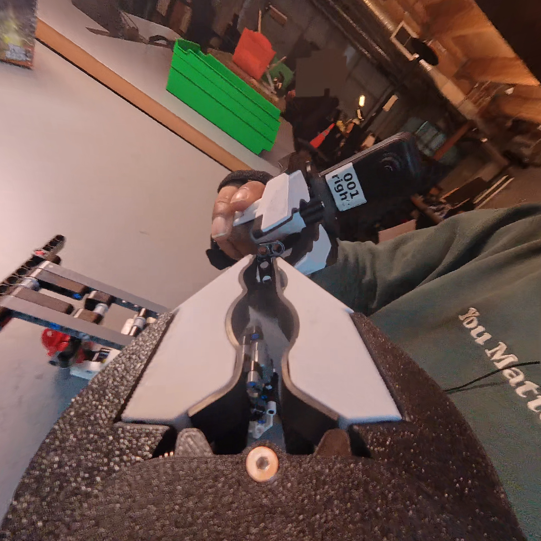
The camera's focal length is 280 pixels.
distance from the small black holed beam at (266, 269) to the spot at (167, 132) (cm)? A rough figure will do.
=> 60 centimeters
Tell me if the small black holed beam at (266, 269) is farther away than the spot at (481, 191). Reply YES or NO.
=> NO
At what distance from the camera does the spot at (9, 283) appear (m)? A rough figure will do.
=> 0.16 meters
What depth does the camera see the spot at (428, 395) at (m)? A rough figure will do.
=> 0.07 meters
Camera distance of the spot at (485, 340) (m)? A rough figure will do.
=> 0.24 meters
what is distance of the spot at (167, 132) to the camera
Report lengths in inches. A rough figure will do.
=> 24 inches
